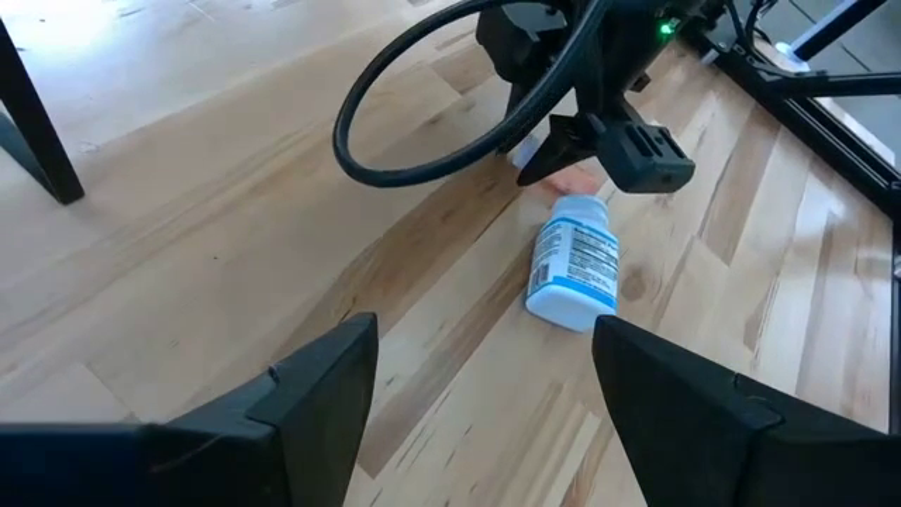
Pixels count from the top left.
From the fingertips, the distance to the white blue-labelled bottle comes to 18 cm.
